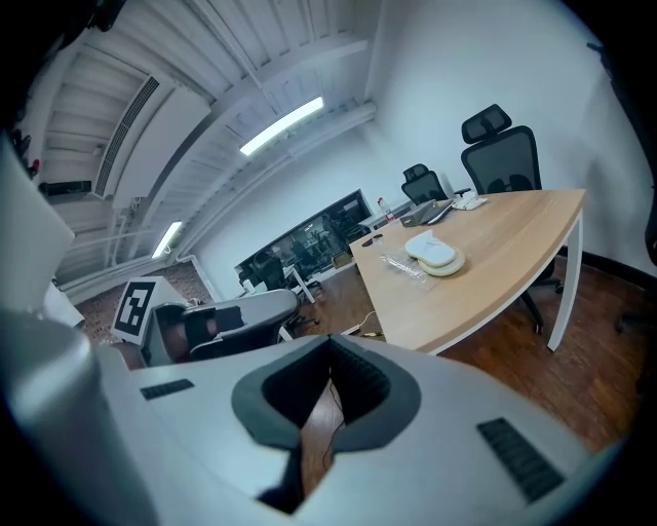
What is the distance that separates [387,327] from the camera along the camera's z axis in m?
0.287

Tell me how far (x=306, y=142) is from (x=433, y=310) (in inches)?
117.59

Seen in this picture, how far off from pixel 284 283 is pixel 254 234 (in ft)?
6.952

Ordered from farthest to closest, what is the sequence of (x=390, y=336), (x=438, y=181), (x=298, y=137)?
(x=298, y=137) → (x=438, y=181) → (x=390, y=336)

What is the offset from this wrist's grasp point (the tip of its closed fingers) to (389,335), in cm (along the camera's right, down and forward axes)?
(12.4, 8.6, 15.9)

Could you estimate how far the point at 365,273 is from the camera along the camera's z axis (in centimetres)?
59.0

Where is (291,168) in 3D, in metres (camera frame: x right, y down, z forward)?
(-0.772, -1.957, 2.973)

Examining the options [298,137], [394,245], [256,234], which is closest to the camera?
[394,245]

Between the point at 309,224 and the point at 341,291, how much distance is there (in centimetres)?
169.7

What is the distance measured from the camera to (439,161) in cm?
155.4

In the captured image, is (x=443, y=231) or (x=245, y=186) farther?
(x=245, y=186)

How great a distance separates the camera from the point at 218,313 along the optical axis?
0.369ft

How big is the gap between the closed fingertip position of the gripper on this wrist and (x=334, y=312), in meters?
1.994

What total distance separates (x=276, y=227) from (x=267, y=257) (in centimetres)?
184.3

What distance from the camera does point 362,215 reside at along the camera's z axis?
10.882ft

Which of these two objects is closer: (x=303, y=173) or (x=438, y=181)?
(x=438, y=181)

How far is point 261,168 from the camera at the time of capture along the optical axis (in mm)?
2478

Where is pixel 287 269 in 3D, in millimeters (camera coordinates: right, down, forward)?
(-611, 129, 2358)

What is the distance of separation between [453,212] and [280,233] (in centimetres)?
322.9

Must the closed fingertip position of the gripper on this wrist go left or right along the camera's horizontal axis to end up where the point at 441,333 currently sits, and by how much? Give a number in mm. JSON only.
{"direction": "right", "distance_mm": 189}

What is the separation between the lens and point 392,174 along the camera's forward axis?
2.769 meters

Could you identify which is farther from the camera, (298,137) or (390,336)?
(298,137)

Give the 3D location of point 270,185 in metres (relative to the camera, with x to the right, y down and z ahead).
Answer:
(-1.243, -1.657, 3.090)

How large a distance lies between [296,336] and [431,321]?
1.962 m

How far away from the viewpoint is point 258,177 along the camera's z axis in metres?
2.510

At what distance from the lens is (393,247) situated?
70.0 cm

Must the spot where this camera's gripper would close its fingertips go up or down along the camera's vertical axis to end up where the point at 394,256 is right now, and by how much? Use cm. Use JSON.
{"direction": "up", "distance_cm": 7.3}
